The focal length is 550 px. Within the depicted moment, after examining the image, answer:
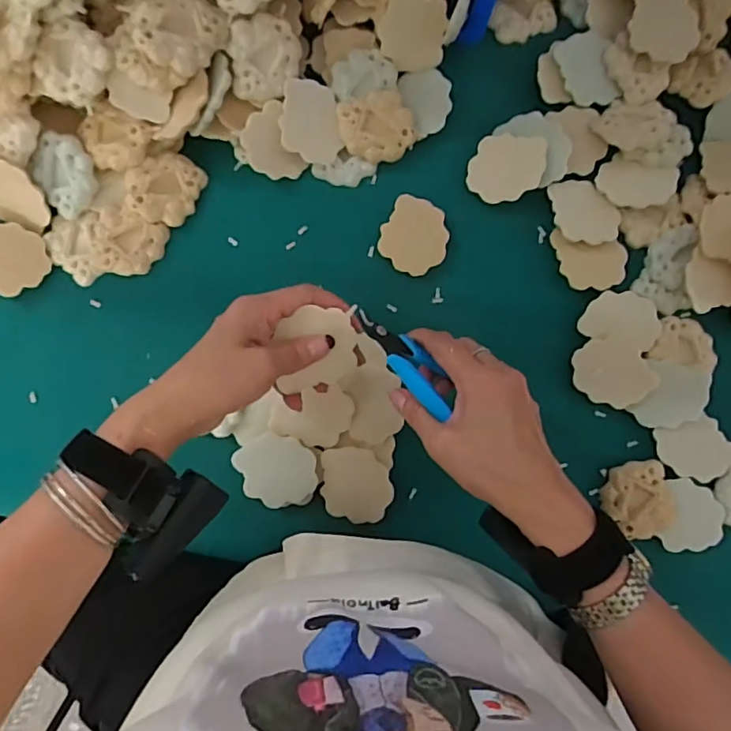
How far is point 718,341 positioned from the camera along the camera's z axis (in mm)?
470

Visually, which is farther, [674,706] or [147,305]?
[147,305]

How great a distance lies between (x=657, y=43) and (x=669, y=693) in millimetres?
475

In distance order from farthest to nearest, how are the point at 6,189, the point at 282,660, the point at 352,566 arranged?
the point at 6,189 > the point at 352,566 > the point at 282,660

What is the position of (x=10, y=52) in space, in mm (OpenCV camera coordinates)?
(-256, -226, 397)

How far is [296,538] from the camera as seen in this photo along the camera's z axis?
0.385 m

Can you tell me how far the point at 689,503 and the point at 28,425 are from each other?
1.819 feet

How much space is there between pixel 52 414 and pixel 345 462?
251mm

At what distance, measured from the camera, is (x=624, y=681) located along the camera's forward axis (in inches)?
12.17

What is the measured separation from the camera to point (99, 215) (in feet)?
1.510

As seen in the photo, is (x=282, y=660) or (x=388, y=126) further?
(x=388, y=126)

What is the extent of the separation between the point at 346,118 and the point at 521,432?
0.985ft

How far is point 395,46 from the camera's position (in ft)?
1.499

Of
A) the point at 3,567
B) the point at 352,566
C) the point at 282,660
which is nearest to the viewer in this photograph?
the point at 282,660

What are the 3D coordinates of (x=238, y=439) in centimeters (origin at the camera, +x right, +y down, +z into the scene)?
(-10.5, 6.1, 45.5)

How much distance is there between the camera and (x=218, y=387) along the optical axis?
0.317 meters

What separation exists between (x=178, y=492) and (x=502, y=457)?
0.649 ft

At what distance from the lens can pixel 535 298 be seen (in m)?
0.473

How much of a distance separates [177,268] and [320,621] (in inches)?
13.08

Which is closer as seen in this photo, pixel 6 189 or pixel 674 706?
pixel 674 706

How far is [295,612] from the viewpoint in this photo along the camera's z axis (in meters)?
0.266

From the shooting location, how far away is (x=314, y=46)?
47.1cm

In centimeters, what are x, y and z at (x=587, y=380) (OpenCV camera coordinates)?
(18.9, 1.3, 46.9)
